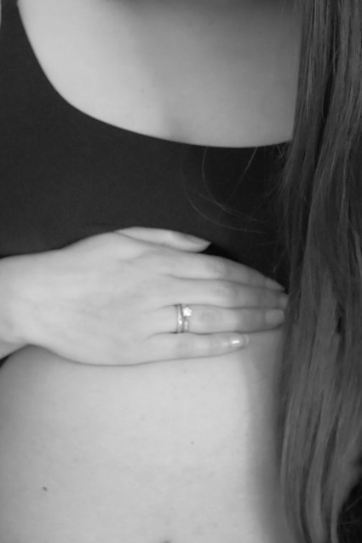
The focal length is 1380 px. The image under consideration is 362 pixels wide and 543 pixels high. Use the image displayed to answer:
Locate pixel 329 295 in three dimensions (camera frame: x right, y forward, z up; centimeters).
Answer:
(12, 114, -2)

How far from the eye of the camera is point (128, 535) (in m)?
1.12

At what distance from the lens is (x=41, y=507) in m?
1.13

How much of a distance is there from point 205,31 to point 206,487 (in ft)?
1.43

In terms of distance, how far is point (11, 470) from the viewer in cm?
114

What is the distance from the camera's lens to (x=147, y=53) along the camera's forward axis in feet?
4.16

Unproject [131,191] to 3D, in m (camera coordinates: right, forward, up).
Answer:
(-0.04, 1.18, 0.07)

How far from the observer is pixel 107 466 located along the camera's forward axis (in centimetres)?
112

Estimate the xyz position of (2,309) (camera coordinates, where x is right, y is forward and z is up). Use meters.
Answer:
(-0.14, 1.11, -0.03)

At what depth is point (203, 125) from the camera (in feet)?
4.05

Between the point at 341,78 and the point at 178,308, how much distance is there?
0.23m

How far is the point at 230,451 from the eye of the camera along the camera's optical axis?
3.77 feet

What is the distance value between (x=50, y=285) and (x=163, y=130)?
20 cm

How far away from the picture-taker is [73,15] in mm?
1262

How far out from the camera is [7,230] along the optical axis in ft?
3.90

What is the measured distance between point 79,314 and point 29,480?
144mm

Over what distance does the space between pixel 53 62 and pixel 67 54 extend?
2cm

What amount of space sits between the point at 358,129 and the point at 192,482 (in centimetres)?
32
